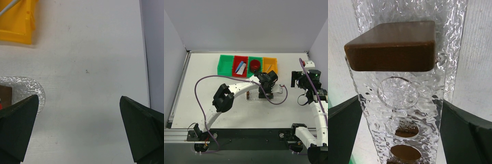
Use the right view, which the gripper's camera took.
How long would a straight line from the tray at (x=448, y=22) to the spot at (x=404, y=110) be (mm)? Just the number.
100
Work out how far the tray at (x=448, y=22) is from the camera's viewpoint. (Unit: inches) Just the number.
5.5
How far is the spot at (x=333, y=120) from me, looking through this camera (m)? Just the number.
0.085
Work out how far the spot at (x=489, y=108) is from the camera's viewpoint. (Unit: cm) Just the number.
19.4
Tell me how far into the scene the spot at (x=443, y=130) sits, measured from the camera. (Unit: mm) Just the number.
121
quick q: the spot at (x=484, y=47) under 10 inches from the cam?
Yes.
